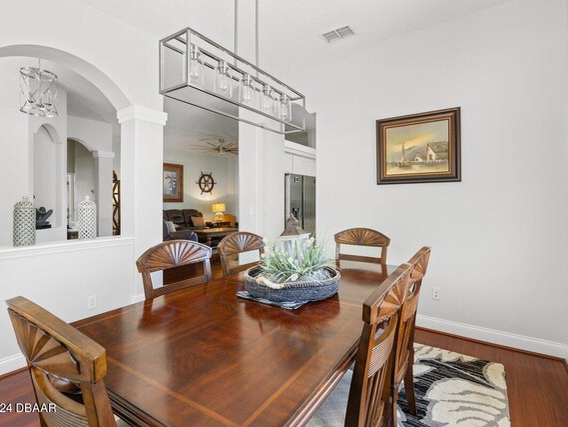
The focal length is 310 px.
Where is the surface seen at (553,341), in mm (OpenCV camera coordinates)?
(2135, 1012, 2366)

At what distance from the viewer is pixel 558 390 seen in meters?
1.93

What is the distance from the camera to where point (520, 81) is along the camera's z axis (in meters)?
2.48

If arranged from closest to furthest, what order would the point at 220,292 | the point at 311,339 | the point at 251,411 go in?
the point at 251,411 < the point at 311,339 < the point at 220,292

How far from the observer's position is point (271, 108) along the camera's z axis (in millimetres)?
1949

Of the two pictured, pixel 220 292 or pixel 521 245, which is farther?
pixel 521 245

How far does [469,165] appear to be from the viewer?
2.70 meters

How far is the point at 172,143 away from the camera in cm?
817

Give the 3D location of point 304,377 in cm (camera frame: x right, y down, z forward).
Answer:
(6, 43, 81)

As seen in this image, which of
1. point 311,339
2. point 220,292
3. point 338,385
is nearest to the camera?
point 311,339

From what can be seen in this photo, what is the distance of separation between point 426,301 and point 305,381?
2552mm

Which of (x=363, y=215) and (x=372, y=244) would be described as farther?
(x=363, y=215)

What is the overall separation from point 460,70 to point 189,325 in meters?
3.04

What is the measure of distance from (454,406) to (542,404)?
1.78 feet

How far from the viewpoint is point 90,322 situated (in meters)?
1.20

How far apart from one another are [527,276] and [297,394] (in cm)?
262

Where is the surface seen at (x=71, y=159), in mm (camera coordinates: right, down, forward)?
(-5487, -1393, 8171)

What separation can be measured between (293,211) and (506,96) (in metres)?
2.96

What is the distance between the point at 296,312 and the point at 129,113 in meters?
2.71

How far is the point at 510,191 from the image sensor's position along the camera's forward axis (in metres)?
2.52

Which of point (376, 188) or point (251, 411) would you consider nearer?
point (251, 411)

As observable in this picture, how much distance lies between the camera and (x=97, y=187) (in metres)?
6.44

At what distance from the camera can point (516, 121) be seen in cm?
249
